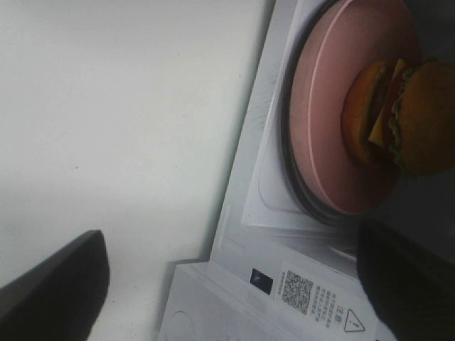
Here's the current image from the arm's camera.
To keep the part of the pink plate at (357, 33) in view, which half of the photo should you cover, the left or right?
Answer: left
If the pink plate at (357, 33) were pushed sideways toward the image's middle, would it go right or left?
Answer: left
Which side border of the image, left or right, has more space between it and the burger at (399, 114)?
Answer: left
